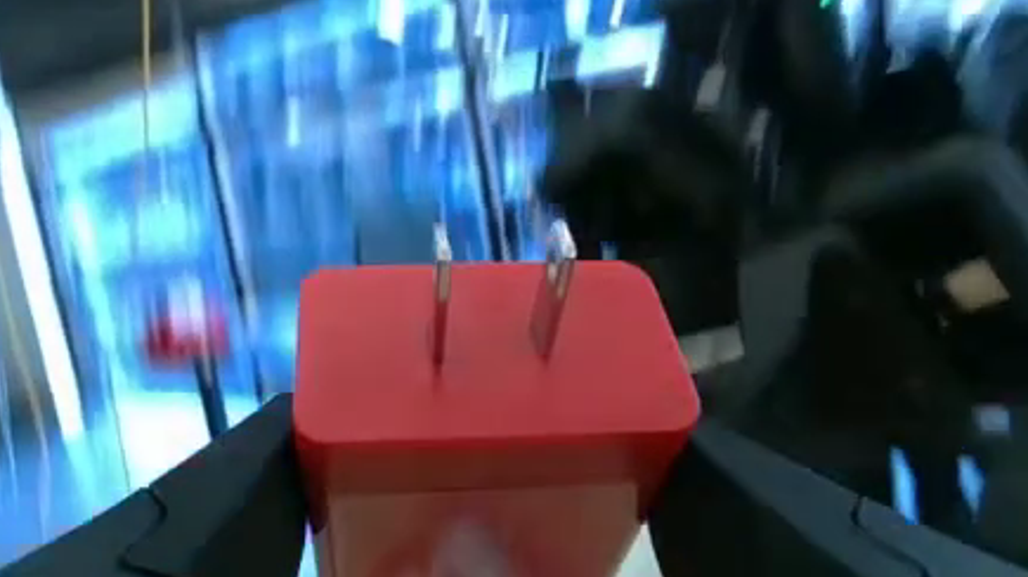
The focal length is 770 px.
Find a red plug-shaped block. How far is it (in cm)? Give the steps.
Location: (497, 403)
Edges: (298, 453), (685, 436)
Apparent size = sqrt((685 - 298)**2 + (453 - 436)**2) = 387 px
Real size ~ 4.4 cm
Distance from the camera = focal length * real size / apparent size = 770 * 4.4 / 387 = 8.8 cm
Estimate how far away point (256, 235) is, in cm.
369.0
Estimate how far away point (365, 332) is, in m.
0.09
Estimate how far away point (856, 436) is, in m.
0.19
